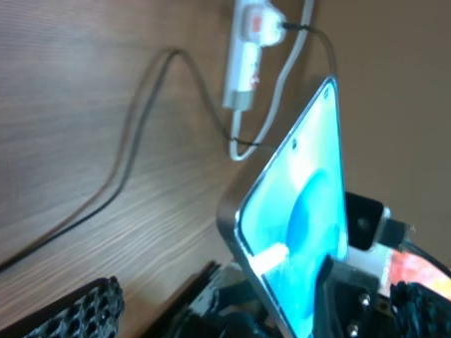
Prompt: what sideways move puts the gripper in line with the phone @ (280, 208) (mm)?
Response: 7 millimeters to the right

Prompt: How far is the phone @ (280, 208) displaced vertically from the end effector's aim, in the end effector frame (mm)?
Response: 17 millimeters up

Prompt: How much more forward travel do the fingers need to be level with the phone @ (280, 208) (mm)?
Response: 20 millimeters

